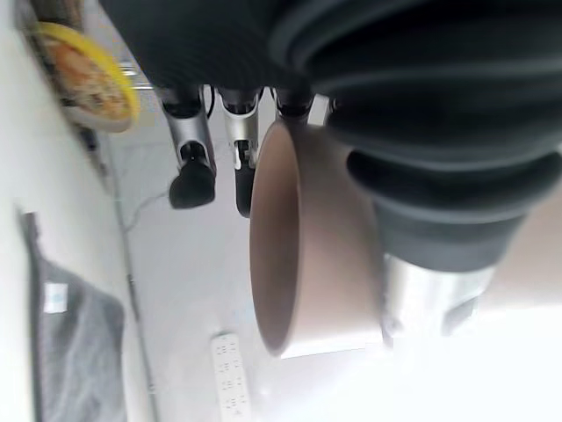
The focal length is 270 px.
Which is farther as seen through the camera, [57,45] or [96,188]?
[96,188]

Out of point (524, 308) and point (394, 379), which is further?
point (394, 379)

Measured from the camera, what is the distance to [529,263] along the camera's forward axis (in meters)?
0.098

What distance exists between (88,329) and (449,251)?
345 millimetres

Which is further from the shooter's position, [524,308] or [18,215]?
[18,215]

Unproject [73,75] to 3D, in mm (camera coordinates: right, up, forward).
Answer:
(-310, 222, 399)

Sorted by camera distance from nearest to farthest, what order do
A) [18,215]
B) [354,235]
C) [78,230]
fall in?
[354,235], [18,215], [78,230]

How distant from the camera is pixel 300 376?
0.719 metres

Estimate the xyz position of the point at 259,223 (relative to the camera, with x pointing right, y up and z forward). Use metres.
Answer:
(-0.015, 0.001, 0.161)

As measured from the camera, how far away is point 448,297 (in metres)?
0.072

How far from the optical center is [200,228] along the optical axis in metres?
0.736

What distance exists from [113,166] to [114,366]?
53.5 cm

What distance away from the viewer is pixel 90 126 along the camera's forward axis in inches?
19.66

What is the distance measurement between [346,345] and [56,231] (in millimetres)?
313

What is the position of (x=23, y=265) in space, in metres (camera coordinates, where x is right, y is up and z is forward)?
(-0.193, -0.030, 0.201)

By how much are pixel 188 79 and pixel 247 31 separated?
0.028 meters

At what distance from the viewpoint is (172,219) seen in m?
0.719

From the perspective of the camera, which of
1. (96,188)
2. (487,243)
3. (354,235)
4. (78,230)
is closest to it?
(487,243)

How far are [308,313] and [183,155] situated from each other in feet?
0.284

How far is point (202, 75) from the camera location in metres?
0.077

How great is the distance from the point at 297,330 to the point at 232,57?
0.269ft

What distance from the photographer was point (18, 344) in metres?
0.174

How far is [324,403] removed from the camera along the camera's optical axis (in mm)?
721
